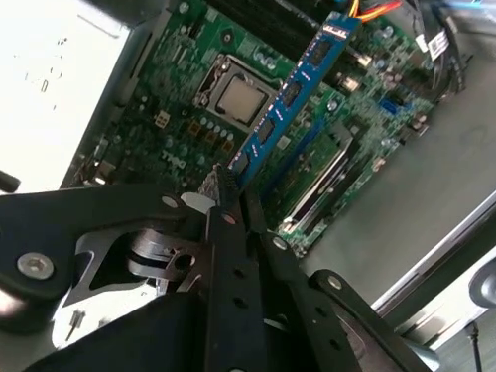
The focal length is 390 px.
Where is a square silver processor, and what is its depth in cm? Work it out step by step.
Pixel: (233, 92)
Edge pixels: (221, 118), (251, 68)
Size in the image = √((251 − 221)² + (118 − 68)²) = 58 px
Physical size ≈ 5.0 cm
Depth = focal length × physical size / size in the image = 390 × 5.0 / 58 = 33.6 cm
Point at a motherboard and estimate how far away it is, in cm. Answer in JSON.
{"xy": [210, 75], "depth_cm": 34.6}
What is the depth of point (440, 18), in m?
0.267
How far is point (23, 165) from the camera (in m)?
0.244
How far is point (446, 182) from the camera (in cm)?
30.9
